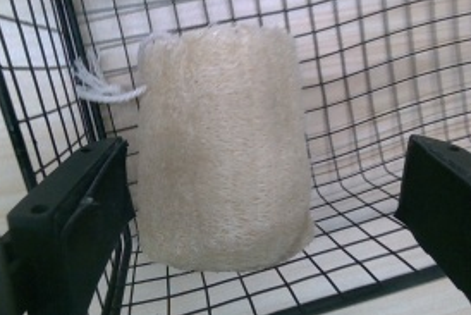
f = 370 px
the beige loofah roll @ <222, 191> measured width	0.057 m
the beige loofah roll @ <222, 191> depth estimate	0.116 m
